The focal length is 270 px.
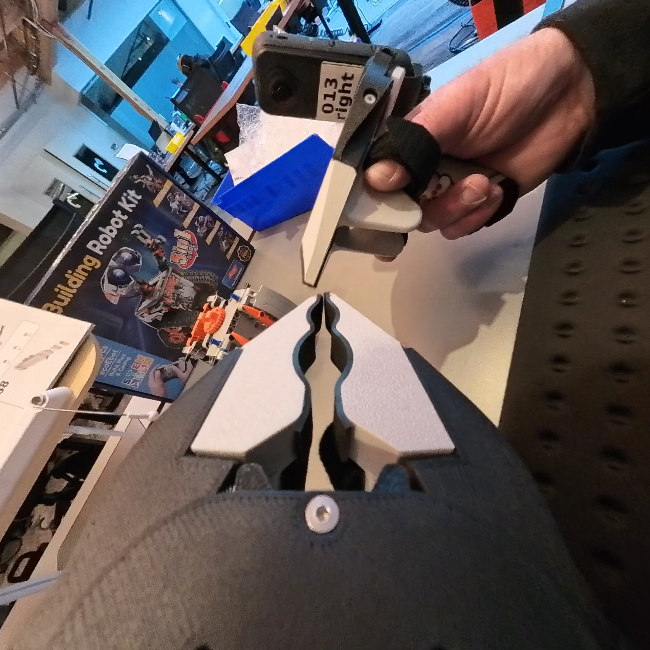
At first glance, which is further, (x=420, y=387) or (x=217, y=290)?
(x=217, y=290)

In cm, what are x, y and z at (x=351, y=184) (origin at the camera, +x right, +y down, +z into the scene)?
(1.4, -7.3, 14.2)

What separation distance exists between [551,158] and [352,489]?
26.2 cm

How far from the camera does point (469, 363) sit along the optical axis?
20.4 centimetres

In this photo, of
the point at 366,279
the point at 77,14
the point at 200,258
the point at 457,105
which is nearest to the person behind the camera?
the point at 457,105

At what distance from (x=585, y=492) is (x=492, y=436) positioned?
0.114m

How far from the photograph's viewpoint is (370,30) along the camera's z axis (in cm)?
292.9

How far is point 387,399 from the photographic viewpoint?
0.076 meters

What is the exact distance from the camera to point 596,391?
141mm

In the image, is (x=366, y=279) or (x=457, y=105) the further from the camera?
(x=366, y=279)

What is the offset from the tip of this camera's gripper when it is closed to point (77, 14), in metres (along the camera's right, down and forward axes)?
(-4.094, -5.132, 4.363)

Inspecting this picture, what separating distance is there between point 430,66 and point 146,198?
7.842ft

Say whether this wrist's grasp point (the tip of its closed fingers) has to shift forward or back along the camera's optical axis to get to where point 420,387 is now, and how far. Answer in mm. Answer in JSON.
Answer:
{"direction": "back", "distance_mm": 72}

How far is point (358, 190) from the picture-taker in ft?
0.504

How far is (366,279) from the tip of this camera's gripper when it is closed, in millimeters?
172

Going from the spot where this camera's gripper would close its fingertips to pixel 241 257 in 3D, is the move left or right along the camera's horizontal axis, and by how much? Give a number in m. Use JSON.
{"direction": "left", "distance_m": 0.159}

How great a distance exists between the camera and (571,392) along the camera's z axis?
0.482ft

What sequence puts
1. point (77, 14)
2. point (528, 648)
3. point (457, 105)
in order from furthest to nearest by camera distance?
point (77, 14) → point (457, 105) → point (528, 648)

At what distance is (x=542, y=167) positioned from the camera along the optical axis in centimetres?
16.6

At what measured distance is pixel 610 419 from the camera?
13.3 cm

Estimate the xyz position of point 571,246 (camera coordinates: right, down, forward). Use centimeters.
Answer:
(16.2, -5.2, 17.9)

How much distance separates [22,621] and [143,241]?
25.89 inches

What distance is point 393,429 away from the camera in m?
0.068

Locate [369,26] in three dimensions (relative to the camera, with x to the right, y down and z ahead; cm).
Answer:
(48.2, -320.2, 292.9)

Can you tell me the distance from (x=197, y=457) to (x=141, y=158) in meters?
0.482

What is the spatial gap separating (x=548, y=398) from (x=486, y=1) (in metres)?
2.051

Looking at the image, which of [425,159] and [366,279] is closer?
[425,159]
